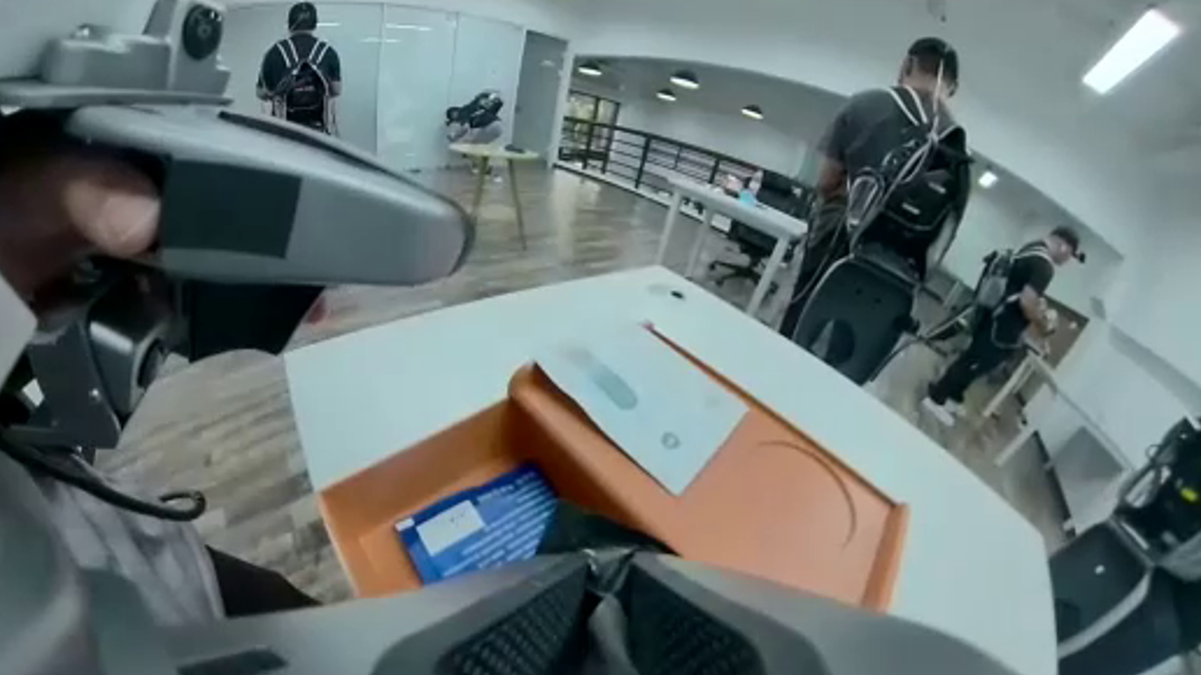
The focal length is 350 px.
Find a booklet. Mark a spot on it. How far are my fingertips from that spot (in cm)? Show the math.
Where the fingertips would meet: pixel (592, 548), depth ~ 10.7 cm
Booklet: pixel (645, 392), depth ~ 22.1 cm
Forward = object depth - fingertip depth = 22.1 - 10.7 = 11.4 cm
Right of the fingertips ~ 2.7 cm
Down from the fingertips ~ -4.7 cm
Straight-line distance = sqrt(forward**2 + right**2 + down**2) = sqrt(11.4**2 + 2.7**2 + (-4.7)**2) = 12.6 cm
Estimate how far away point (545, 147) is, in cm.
489.8
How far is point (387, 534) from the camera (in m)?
0.182
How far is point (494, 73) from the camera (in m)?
3.878
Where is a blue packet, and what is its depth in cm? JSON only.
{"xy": [475, 527], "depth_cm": 18.7}
